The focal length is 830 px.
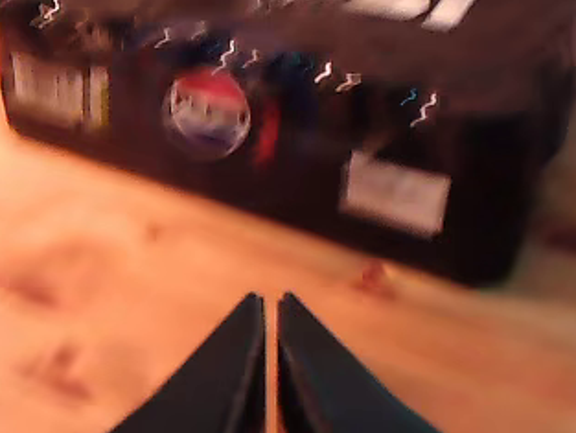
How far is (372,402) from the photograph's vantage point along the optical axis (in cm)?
9.7

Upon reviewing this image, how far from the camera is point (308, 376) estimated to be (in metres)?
0.104

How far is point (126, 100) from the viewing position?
1.831 ft

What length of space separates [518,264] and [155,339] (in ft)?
0.761

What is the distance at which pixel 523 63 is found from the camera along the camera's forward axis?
0.497 metres

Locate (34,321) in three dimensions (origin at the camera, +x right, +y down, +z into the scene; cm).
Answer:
(-14.8, 6.1, 48.8)

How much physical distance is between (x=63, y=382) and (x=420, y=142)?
0.238 metres

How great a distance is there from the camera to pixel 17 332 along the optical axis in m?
0.481

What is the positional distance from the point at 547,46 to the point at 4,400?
0.377 m

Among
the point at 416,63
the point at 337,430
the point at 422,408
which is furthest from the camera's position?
the point at 416,63

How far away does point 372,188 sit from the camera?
19.88 inches

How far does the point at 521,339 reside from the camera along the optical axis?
48.9 centimetres

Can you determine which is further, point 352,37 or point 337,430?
point 352,37

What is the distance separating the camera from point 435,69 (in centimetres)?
49.0

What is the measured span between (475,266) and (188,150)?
0.655ft

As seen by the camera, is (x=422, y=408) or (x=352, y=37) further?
(x=352, y=37)

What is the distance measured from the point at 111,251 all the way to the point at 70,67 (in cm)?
13.3

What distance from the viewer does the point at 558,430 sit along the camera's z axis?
1.451 ft

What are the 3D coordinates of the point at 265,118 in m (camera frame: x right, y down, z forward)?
(-0.014, -0.061, 0.515)

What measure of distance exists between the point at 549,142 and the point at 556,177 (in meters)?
0.103

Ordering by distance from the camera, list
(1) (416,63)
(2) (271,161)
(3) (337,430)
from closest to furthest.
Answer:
(3) (337,430) → (1) (416,63) → (2) (271,161)

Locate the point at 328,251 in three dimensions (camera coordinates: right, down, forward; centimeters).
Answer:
(2.6, 2.2, 54.3)

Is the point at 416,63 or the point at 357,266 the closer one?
the point at 416,63
